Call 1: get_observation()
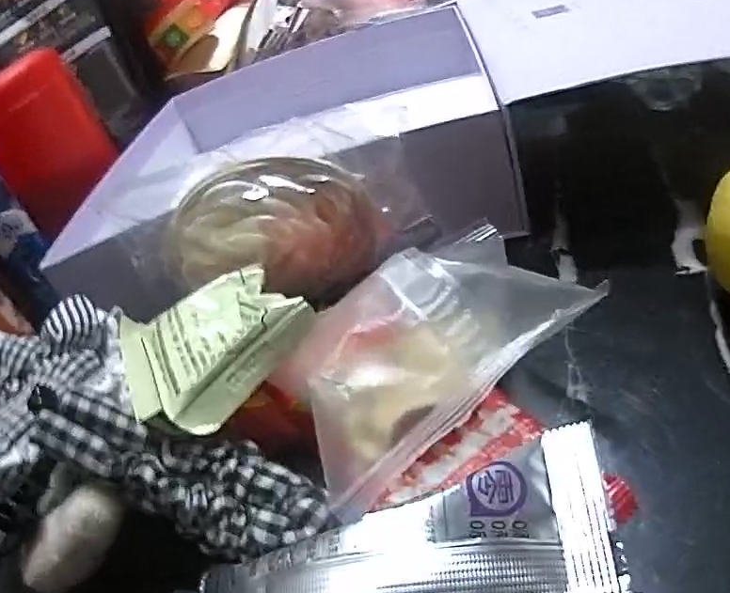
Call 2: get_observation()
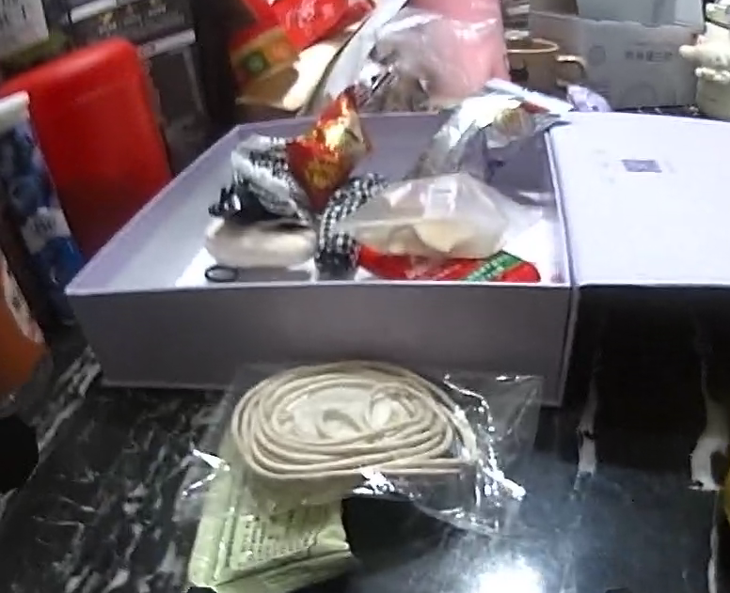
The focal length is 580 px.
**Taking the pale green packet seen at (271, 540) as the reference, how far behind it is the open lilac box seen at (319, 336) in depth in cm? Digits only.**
6

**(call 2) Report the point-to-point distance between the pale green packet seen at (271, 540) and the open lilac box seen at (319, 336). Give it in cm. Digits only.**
8

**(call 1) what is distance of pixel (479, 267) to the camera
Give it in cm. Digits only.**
16

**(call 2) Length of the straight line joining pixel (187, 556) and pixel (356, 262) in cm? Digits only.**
18

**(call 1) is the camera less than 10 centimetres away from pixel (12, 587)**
no

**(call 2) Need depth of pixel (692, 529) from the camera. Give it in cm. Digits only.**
17

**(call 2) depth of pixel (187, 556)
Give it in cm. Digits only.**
19

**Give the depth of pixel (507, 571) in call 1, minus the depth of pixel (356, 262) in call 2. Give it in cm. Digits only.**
-23

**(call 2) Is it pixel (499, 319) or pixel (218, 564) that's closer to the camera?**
pixel (218, 564)

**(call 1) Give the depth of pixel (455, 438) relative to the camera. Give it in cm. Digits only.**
15

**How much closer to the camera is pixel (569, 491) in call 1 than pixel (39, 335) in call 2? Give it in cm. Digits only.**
19

